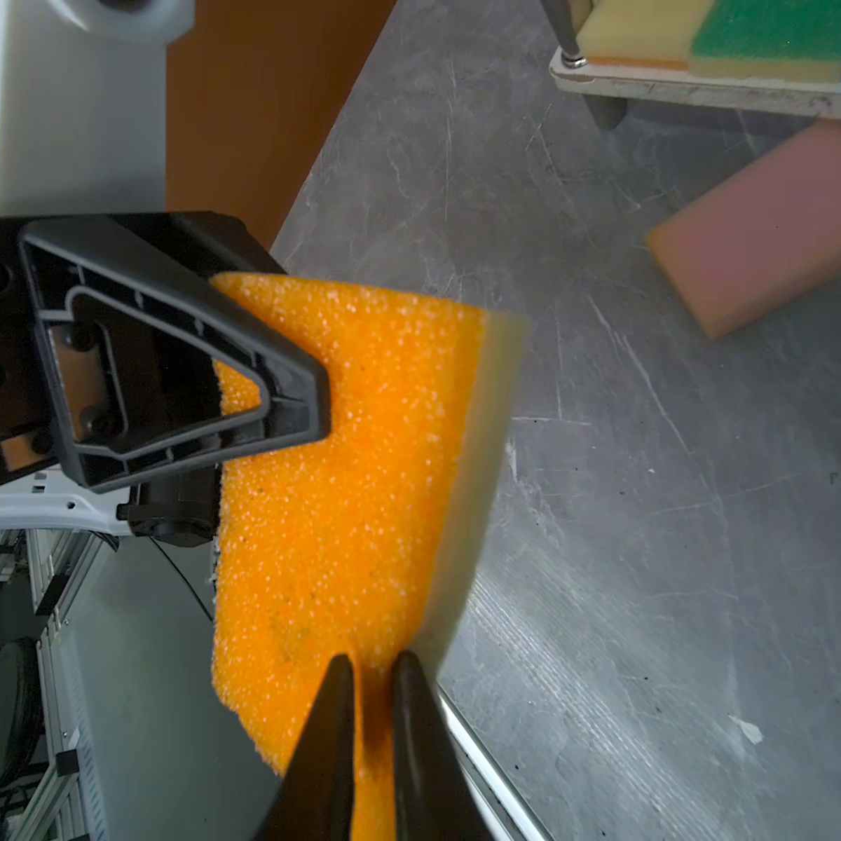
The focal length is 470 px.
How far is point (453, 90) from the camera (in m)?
0.489
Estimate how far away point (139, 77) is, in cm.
12.4
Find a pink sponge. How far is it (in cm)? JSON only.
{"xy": [792, 226], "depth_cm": 24.9}
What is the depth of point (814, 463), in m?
0.243
